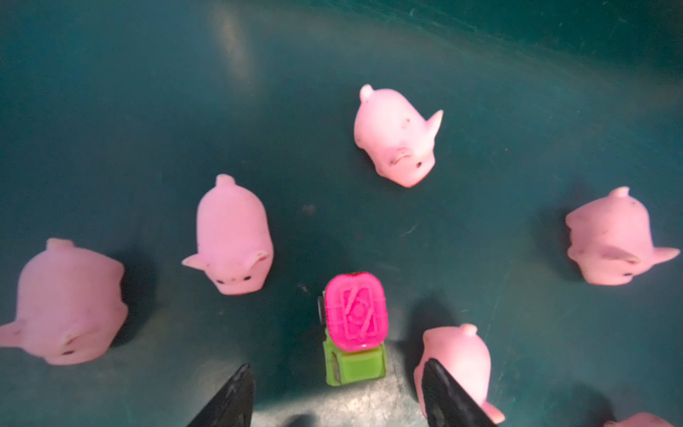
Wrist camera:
distance camera point column 151, row 171
Say it as you would aloud.
Answer: One hundred twenty-three millimetres
Depth of point column 223, row 56 from the viewer? Say it as you would aloud.
Answer: One hundred thirty-one millimetres
How far apart are point column 163, row 58 and point column 572, row 399 in real space, point to point? Say it as you would aloud.
Answer: Two hundred ninety millimetres
distance point column 151, row 171 and point column 193, row 261
Say it as you would aloud.
Answer: Sixty-two millimetres
